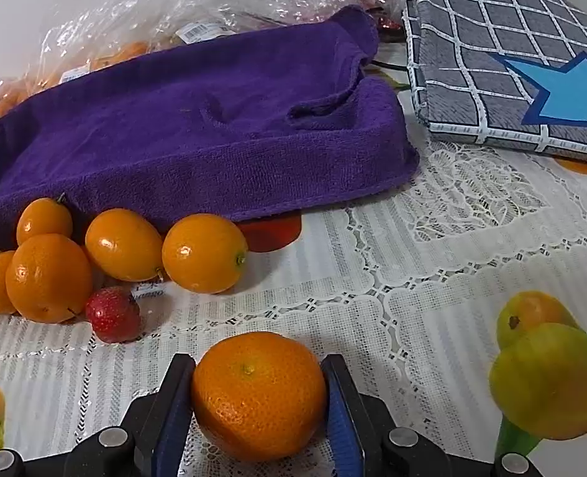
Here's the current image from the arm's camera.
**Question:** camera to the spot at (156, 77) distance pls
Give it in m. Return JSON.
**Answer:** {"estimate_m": 0.323}

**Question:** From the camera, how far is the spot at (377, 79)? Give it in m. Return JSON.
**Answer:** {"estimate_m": 0.199}

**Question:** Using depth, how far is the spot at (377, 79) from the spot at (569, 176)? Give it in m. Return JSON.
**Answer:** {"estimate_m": 0.125}

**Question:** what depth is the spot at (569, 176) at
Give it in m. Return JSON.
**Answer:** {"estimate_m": 0.178}

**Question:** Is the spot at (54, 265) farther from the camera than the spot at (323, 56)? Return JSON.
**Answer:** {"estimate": false}

